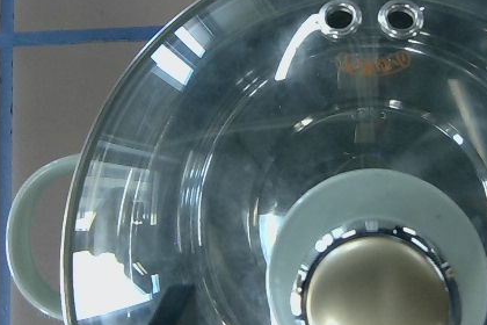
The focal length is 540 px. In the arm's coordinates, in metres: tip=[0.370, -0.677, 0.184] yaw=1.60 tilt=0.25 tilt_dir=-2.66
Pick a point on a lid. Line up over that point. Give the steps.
Lid: at (347, 178)
Going straight down, the gripper lands at: (352, 294)
Error right in the image ≈ -0.001 m
Error up in the image ≈ 0.034 m
Image right, in the arm's axes = (cos(yaw), sin(yaw)) = (cos(1.60), sin(1.60)) = (-0.029, 1.000)
Image up, in the arm's axes = (-sin(yaw), cos(yaw)) = (-1.000, -0.029)
Move = error right * image right + error up * image up = -0.001 * (-0.029, 1.000) + 0.034 * (-1.000, -0.029) = (-0.034, -0.002) m
Target = tip + move = (0.370, -0.677) + (-0.034, -0.002) = (0.336, -0.679) m
Distance to move = sqrt((-0.034)^2 + (-0.002)^2) = 0.034 m
Lined up before the move (within 0.02 m)? 0.034 >= 0.02, so no
